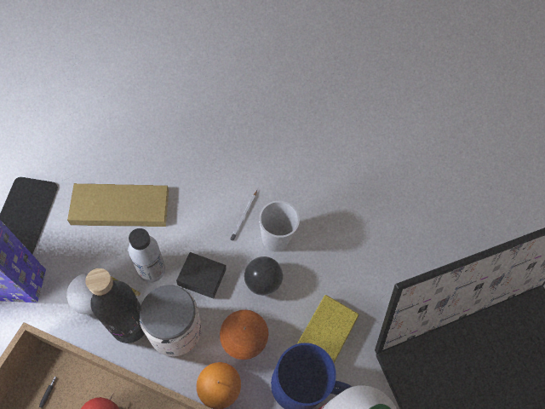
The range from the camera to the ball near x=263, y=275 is 858 mm.
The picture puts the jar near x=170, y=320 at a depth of 756 mm.
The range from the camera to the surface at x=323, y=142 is 1060 mm.
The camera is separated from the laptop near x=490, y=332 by 894 mm.
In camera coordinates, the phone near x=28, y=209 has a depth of 942 mm.
